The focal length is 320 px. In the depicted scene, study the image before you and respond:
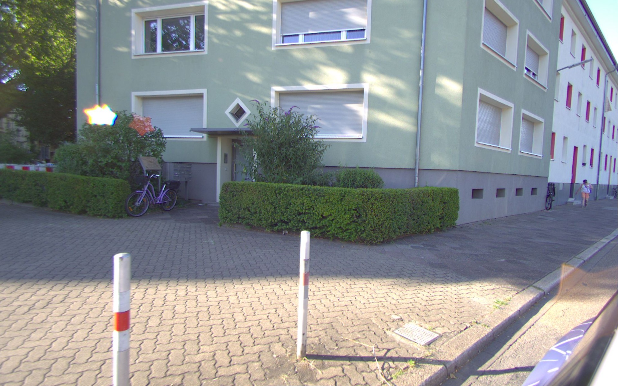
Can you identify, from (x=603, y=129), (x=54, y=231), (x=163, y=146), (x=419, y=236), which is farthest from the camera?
(x=603, y=129)

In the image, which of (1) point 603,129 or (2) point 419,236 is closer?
(2) point 419,236

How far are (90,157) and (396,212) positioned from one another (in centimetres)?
806

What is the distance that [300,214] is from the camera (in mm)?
6746

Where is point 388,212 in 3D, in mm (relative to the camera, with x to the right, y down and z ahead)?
(1683, 452, 6467)

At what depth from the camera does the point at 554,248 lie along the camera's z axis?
22.7 feet

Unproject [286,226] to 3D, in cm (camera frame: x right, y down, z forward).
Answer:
(-40, 78, 686)

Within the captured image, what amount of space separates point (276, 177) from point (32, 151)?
11.4 m

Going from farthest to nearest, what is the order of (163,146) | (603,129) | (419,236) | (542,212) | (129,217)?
(603,129)
(542,212)
(163,146)
(129,217)
(419,236)

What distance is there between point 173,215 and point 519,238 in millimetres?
8871

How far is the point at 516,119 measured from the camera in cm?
1177

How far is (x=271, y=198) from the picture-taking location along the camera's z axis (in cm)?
683

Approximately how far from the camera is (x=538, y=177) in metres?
14.2

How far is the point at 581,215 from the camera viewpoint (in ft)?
43.6

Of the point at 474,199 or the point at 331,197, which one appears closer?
the point at 331,197

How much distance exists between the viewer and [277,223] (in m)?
7.03

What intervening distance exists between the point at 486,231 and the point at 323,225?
4.94m

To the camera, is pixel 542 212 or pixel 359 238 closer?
pixel 359 238

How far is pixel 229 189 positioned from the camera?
7213 mm

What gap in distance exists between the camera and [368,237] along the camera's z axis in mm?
6362

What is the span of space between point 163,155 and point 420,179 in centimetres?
892

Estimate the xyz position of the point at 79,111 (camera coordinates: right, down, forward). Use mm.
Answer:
(-8840, -2934, 12557)

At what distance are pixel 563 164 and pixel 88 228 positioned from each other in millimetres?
22084
